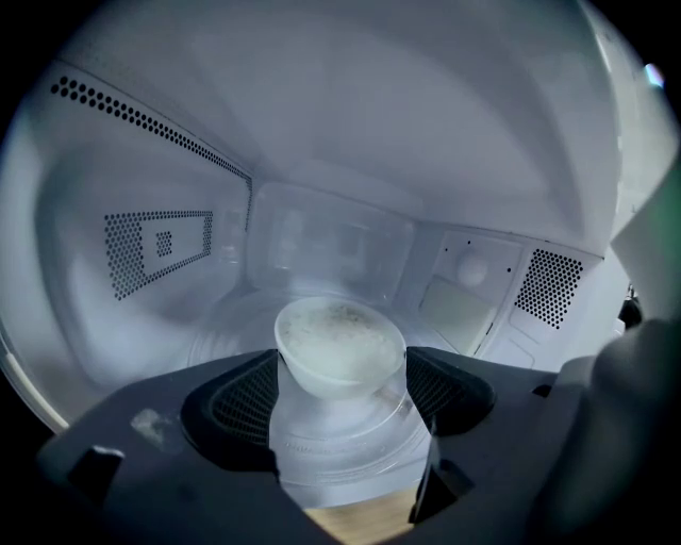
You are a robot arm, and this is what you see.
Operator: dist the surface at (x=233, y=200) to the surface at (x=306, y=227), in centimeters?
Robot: Somewhere around 11cm.
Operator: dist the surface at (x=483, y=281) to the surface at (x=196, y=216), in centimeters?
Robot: Somewhere around 30cm.
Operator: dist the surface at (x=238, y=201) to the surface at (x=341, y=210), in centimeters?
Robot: Somewhere around 14cm.
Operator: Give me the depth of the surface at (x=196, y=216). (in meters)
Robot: The depth is 0.12m.
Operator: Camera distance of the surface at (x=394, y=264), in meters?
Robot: Its depth is about 0.28m.
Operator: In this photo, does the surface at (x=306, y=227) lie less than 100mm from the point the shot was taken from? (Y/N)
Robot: N.
